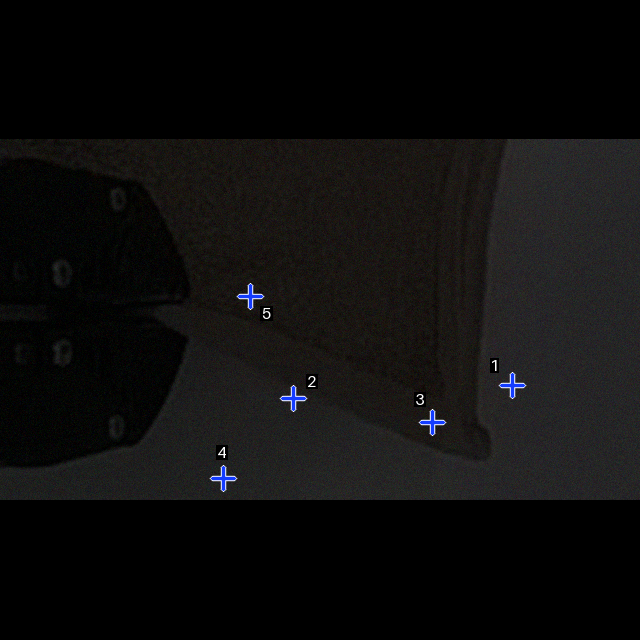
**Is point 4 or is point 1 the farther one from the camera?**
Point 1 sits farther back.

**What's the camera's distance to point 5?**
The camera is 9.7 inches from point 5.

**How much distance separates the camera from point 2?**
Approximately 10.5 inches.

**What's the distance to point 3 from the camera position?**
That's 10.6 inches.

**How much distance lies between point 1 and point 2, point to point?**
Looks like 4.2 inches.

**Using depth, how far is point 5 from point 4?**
~2.5 inches

